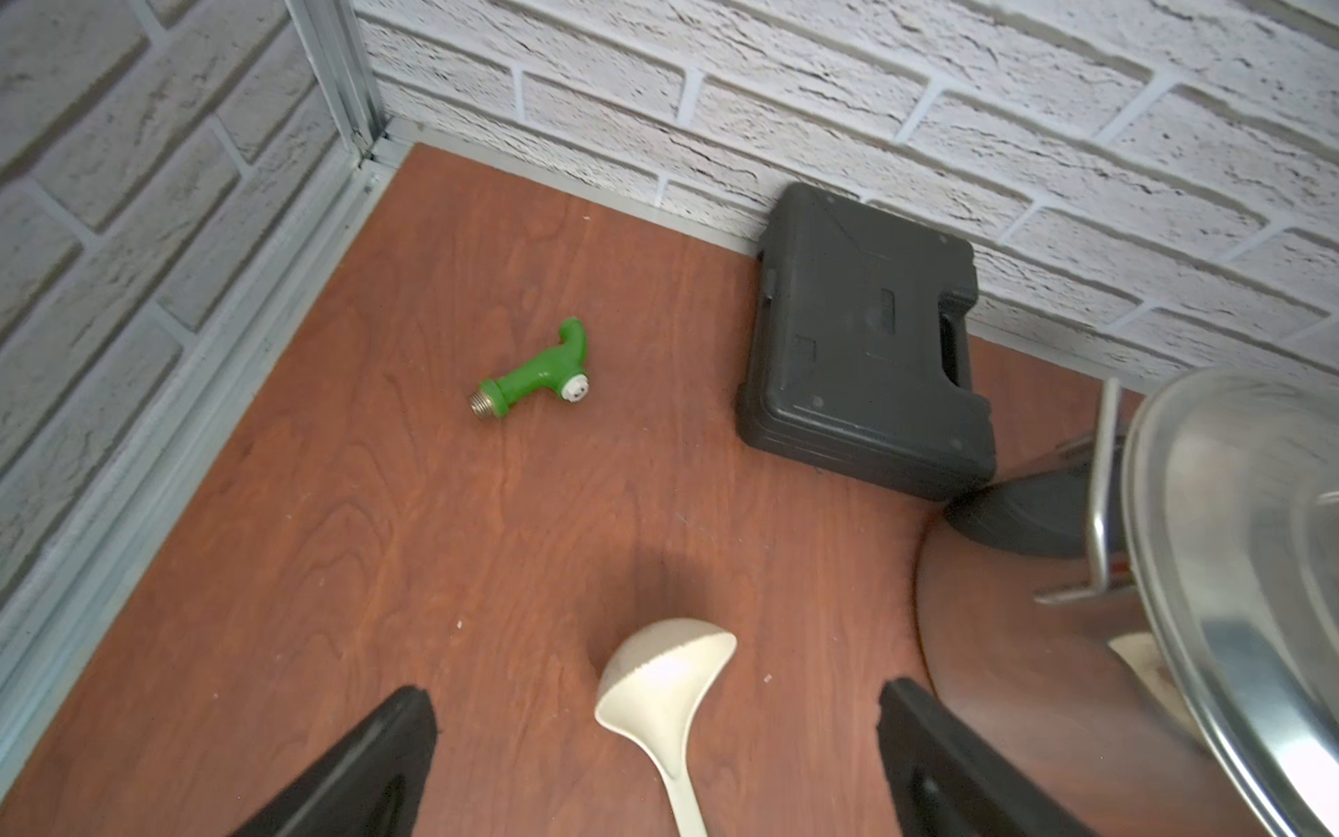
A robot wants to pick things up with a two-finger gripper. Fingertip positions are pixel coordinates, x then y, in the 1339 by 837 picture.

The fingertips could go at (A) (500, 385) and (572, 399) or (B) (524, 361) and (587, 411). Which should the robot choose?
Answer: B

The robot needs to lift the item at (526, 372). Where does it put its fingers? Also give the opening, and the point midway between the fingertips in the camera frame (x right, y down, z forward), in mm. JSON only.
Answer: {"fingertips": [[476, 382], [594, 402]], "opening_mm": 88, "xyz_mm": [-93, -27, 358]}

